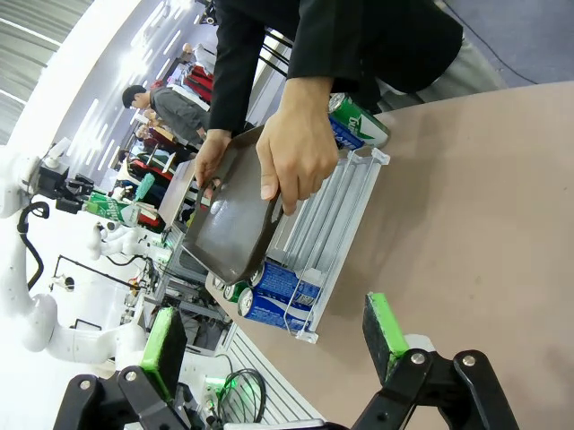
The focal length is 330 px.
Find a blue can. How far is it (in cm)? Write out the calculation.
Location: (273, 281)
Opposite edges: (278, 299), (292, 271)
Apparent span = √((292 − 278)² + (299 − 271)²) = 31 px
Actual span ≈ 5.5 cm
Depth = focal length × actual span ÷ apparent span = 330 × 5.5 ÷ 31 = 58.5 cm
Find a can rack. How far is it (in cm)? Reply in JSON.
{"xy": [316, 242], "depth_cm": 67.9}
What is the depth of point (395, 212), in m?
0.53
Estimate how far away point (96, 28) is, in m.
3.21
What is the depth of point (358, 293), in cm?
52.9
